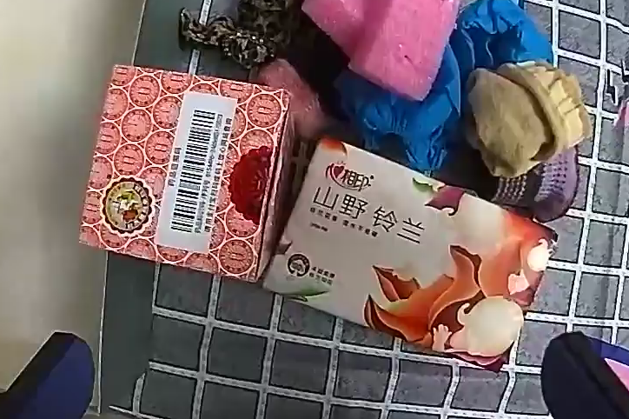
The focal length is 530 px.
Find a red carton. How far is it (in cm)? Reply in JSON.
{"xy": [190, 183], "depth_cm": 20.2}
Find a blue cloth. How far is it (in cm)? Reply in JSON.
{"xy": [420, 95], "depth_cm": 27.2}
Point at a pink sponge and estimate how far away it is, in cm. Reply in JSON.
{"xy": [390, 21], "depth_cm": 25.5}
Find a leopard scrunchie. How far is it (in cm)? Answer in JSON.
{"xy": [249, 17], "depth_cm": 31.8}
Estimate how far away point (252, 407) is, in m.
0.329
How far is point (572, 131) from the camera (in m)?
0.273
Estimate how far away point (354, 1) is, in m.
0.269
